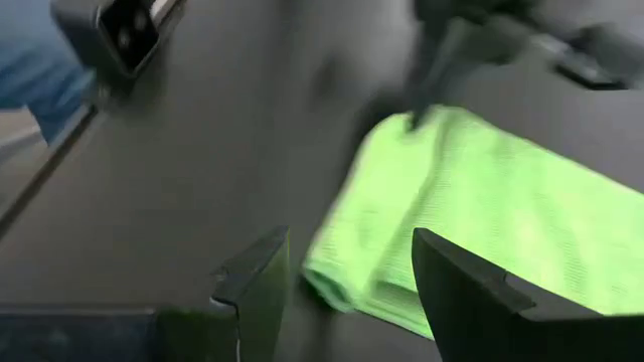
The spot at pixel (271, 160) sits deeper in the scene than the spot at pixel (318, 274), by fifty-two millimetres.
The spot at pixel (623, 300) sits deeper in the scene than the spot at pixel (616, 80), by thirty millimetres.
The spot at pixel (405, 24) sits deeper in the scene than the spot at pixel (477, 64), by eighty-six millimetres.
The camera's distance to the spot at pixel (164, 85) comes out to two hundred fifteen millimetres.
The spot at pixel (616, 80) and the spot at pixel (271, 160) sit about one hundred ninety-two millimetres from each other.
